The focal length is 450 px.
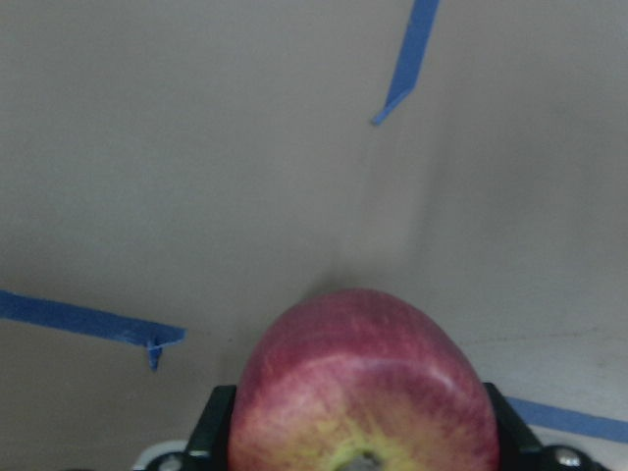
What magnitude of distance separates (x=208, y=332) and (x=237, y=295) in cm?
1.8

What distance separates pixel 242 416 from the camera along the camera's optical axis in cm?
12.7

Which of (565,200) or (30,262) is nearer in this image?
(30,262)

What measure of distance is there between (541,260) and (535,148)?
4.7cm

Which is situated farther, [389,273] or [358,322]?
[389,273]

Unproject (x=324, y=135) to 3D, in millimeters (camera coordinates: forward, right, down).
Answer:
(176, 3, -39)

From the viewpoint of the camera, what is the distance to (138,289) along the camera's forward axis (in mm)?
170

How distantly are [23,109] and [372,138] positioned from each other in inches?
5.01

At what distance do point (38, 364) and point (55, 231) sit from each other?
0.162 feet

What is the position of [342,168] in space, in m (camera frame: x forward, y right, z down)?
(0.178, 0.010, -0.027)

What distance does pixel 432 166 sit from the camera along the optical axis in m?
0.183

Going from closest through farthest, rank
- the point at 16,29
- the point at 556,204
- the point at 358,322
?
1. the point at 358,322
2. the point at 16,29
3. the point at 556,204

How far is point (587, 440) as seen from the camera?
20.1 centimetres

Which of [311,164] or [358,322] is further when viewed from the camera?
[311,164]

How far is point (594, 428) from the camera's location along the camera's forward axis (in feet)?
0.660

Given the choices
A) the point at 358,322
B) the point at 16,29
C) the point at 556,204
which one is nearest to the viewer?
the point at 358,322

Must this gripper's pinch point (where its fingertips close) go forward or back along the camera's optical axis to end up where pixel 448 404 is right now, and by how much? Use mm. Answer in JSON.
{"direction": "back", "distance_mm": 39}

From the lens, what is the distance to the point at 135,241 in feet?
0.553

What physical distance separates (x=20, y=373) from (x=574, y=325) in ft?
0.730

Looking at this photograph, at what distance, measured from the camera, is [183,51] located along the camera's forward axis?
0.548ft

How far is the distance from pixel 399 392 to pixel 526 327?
4.00 inches

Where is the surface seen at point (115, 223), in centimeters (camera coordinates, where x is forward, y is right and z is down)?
(16.7, -7.4, -0.5)

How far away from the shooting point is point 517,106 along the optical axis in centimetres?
18.7

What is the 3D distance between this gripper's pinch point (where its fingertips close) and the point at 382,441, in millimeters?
43

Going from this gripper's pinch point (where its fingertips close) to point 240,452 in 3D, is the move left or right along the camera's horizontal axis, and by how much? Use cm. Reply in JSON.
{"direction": "left", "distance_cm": 3.3}

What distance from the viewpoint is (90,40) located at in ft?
0.532

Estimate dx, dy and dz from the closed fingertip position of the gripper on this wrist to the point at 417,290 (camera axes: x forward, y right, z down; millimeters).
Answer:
(25, 29, -36)
